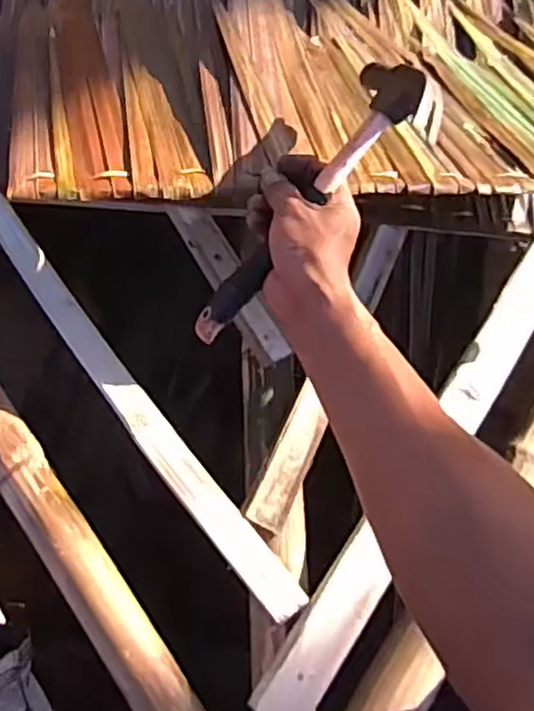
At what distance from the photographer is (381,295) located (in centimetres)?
74.4

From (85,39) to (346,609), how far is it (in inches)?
22.54

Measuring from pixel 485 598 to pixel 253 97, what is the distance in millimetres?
396

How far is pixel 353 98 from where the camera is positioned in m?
0.62

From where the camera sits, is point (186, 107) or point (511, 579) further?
point (186, 107)

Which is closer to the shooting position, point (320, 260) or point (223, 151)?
point (320, 260)

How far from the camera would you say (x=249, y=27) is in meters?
0.57

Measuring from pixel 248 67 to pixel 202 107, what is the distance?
0.182ft

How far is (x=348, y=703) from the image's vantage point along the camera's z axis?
654 millimetres

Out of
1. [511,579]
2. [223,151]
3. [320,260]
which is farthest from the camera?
[223,151]

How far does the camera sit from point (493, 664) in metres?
0.35

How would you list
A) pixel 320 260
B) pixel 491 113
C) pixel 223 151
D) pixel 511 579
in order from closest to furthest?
pixel 511 579
pixel 320 260
pixel 223 151
pixel 491 113

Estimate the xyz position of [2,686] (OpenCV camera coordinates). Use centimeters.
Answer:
(-16.5, 20.0, 42.8)

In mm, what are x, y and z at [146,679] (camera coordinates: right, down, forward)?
(-105, 261, 596)

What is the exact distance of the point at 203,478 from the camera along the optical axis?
24.93 inches

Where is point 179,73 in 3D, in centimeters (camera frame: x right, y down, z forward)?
(-8.0, -26.1, 57.7)

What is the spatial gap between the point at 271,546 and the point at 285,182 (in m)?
0.33

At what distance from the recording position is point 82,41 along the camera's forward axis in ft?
2.00

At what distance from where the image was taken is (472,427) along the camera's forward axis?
69.8cm

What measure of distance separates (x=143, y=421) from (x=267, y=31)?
38.2 centimetres

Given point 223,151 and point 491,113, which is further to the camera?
point 491,113

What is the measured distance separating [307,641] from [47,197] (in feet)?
1.37

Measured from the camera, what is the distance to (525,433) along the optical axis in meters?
0.79
